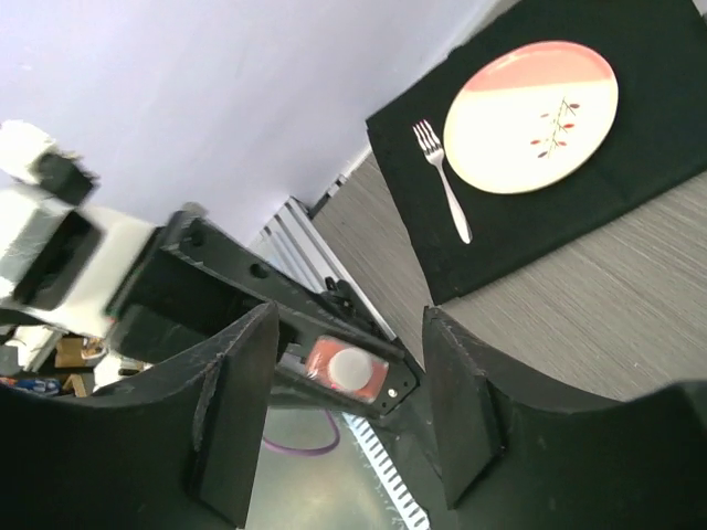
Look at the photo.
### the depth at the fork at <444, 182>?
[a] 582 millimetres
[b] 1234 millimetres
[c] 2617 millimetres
a

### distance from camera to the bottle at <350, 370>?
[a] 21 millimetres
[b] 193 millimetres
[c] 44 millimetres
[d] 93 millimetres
b

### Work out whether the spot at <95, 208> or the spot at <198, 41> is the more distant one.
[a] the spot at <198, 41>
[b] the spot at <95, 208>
a

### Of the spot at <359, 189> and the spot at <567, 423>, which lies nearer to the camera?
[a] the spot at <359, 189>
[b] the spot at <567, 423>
b

